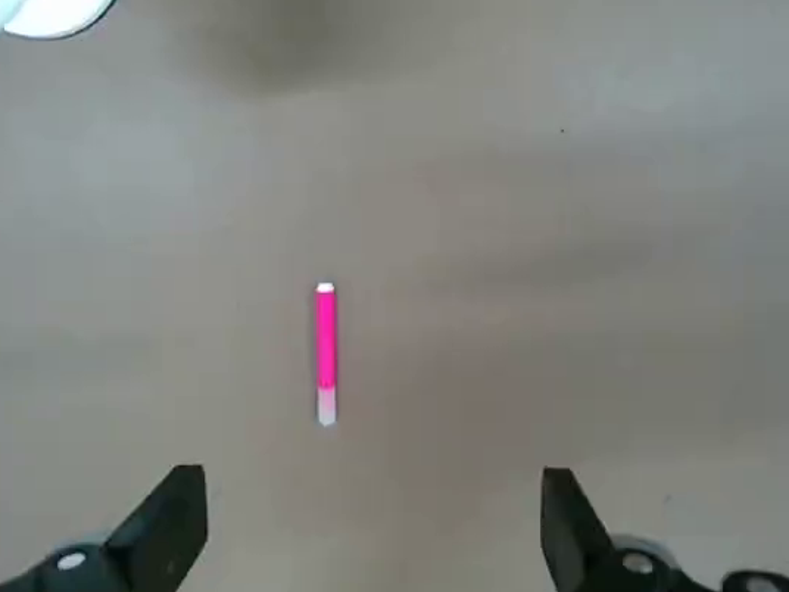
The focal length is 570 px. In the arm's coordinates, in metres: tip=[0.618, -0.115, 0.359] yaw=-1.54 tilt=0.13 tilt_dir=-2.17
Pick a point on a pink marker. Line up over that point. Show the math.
Pink marker: pixel (324, 290)
Where the gripper would land: (361, 265)
Offset right in the image ≈ -0.034 m
Offset up in the image ≈ -0.021 m
Image right, in the arm's axes = (cos(yaw), sin(yaw)) = (cos(-1.54), sin(-1.54)) = (0.031, -1.000)
Image up, in the arm's axes = (-sin(yaw), cos(yaw)) = (1.000, 0.031)
Move = offset right × image right + offset up × image up = -0.034 × (0.031, -1.000) + (-0.021) × (1.000, 0.031) = (-0.022, 0.033) m
New position = tip + move = (0.618, -0.115) + (-0.022, 0.033) = (0.596, -0.082) m
Length of the move = √((-0.022)² + 0.033²) = 0.040 m
Lined up before moving (within 0.02 m)? 0.040 ≥ 0.02, so no
